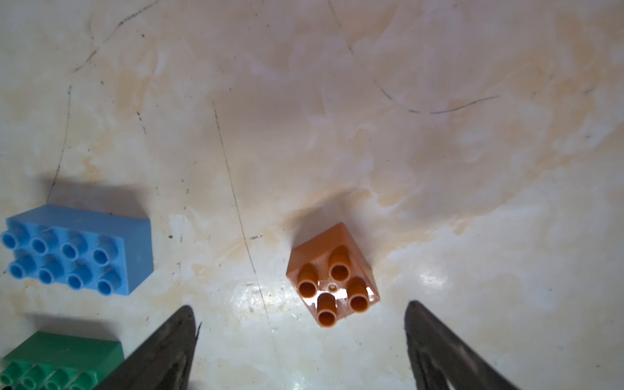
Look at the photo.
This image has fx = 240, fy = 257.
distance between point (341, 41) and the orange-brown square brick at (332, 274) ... 9.3 cm.
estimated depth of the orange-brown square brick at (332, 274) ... 10.5 cm.
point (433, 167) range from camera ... 11.4 cm.
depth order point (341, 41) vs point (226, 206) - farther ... Point (226, 206).
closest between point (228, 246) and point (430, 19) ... Point (430, 19).
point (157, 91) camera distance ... 10.9 cm.
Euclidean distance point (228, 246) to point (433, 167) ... 11.1 cm.
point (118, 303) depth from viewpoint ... 14.8 cm.
